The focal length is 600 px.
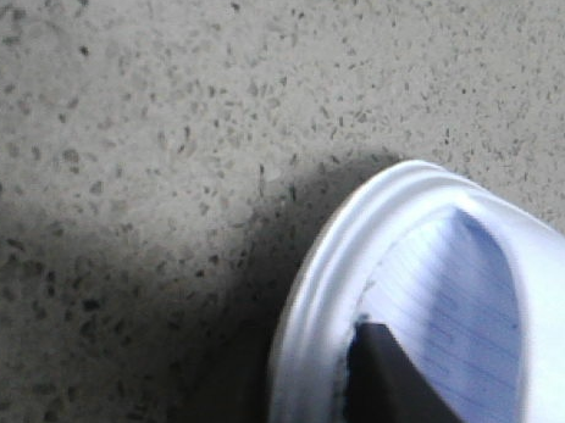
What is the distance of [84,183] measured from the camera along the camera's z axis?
110mm

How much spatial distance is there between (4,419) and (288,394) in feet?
0.152

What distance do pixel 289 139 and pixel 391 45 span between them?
0.044 m

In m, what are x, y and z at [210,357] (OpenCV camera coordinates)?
(-0.015, 0.030, 0.125)

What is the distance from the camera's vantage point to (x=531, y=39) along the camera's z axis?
7.81 inches

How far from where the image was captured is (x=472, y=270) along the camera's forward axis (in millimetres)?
136

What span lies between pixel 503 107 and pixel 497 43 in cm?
2.0

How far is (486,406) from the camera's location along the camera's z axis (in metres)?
0.135

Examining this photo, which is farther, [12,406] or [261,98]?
[261,98]

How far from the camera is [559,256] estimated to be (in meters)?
0.128

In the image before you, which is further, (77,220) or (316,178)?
(316,178)

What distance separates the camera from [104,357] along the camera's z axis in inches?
4.41

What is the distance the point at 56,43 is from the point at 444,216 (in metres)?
0.086

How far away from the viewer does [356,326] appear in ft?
0.370

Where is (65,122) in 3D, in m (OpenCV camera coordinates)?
(-0.038, -0.016, 0.108)

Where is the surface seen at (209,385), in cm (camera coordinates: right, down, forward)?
(-1.1, 2.5, 8.9)

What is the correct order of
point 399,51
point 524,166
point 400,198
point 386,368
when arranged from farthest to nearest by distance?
point 524,166, point 399,51, point 400,198, point 386,368

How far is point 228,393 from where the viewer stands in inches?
3.40

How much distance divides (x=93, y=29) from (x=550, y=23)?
162mm

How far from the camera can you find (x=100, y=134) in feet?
0.366

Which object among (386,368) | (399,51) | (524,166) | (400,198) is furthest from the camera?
(524,166)

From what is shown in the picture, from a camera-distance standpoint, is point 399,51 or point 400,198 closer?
point 400,198
